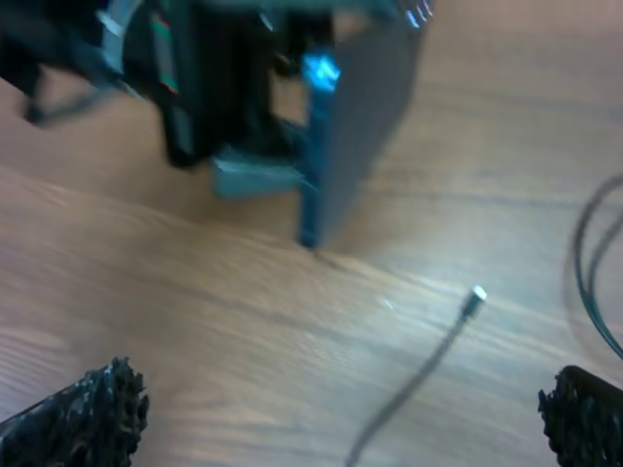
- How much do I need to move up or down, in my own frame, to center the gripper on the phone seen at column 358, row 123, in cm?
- 4.2 cm up
